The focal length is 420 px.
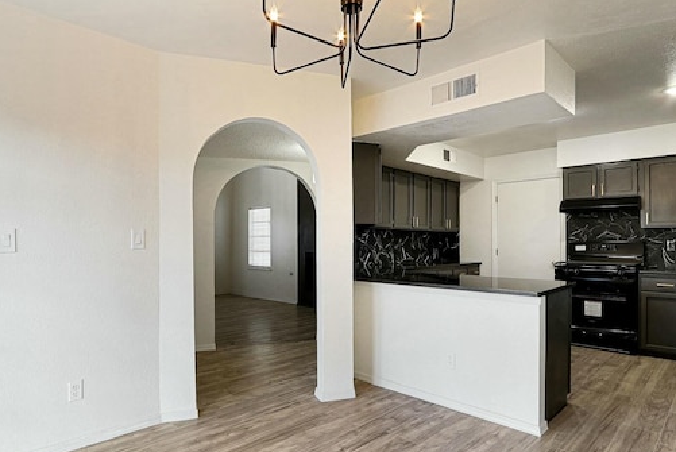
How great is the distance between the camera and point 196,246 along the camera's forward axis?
502 cm

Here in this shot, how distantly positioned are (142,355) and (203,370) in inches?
54.7

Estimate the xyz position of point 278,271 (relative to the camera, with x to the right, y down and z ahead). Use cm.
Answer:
(-129, 99, 902)

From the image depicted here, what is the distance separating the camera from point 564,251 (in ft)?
19.1

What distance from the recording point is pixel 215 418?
2963mm

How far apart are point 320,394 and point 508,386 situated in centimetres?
140

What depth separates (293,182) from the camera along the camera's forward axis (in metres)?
8.89

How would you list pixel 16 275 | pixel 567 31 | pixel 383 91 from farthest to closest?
1. pixel 383 91
2. pixel 567 31
3. pixel 16 275

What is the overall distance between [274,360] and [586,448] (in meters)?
2.86

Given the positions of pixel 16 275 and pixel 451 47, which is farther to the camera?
pixel 451 47

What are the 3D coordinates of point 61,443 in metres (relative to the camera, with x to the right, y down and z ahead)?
(-1.66, 1.31, 2.42)

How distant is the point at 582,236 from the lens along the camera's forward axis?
5.65 meters

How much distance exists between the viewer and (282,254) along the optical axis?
8.97 metres

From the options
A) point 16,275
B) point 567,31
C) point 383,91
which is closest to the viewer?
point 16,275

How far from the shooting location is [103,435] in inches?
102

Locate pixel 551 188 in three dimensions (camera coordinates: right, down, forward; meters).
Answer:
(2.90, -0.51, 5.97)

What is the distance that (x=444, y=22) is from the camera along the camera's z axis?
2590 millimetres

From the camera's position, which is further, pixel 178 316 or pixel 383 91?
pixel 383 91

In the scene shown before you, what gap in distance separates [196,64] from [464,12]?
1.81m

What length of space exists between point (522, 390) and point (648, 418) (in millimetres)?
1007

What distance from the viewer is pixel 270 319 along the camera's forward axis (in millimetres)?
6912

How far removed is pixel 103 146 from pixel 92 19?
2.43ft

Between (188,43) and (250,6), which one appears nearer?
(250,6)
